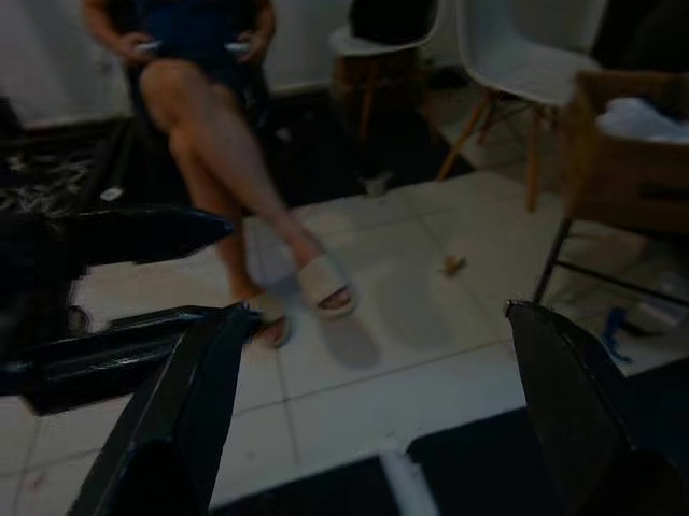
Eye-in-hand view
Which is further off, the spot at (570, 115) or the spot at (121, 38)?
the spot at (121, 38)
Which is further off, the tiny brown scrap @ (452, 263) or the spot at (277, 333)?
the tiny brown scrap @ (452, 263)
Which is further off, the spot at (253, 22) or the spot at (687, 325)?
the spot at (253, 22)
What is the depth value of the spot at (566, 170)?
roughly 87.9 centimeters
The spot at (180, 147) — depth?
roughly 92.8 centimeters
Estimate the real-world distance between the spot at (253, 22) and the spot at (687, 325).
roughly 141.0 centimeters
Distance from the spot at (121, 38) to the tiny brown scrap @ (452, 263)?
roughly 107.4 centimeters
